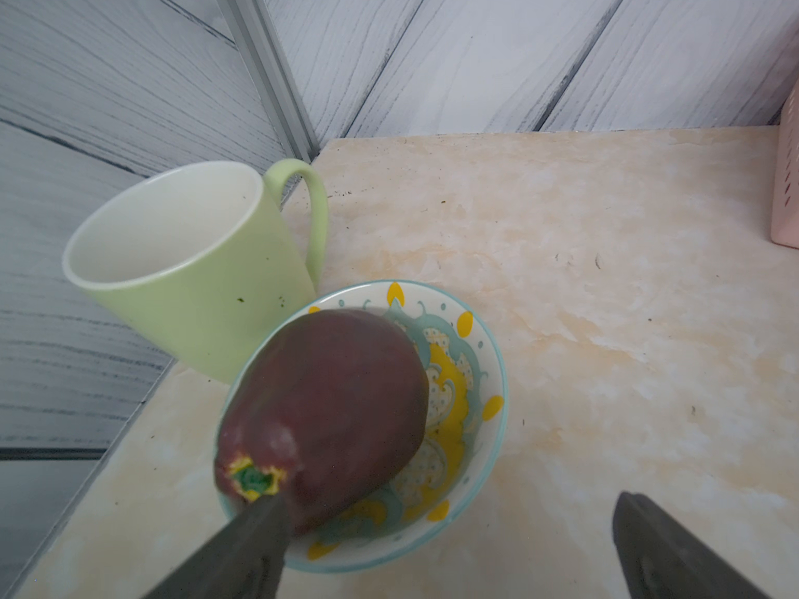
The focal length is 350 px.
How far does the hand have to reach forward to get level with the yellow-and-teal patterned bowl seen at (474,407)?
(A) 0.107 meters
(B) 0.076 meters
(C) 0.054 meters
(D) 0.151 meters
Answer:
C
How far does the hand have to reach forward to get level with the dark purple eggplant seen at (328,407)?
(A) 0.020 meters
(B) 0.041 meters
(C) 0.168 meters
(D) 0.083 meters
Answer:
A
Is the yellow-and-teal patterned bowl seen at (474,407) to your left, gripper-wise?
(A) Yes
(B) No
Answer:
B
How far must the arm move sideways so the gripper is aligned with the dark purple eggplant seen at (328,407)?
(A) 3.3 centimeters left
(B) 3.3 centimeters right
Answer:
A
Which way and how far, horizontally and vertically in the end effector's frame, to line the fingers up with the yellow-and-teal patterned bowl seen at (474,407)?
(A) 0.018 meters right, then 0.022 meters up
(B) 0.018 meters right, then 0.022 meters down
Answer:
B
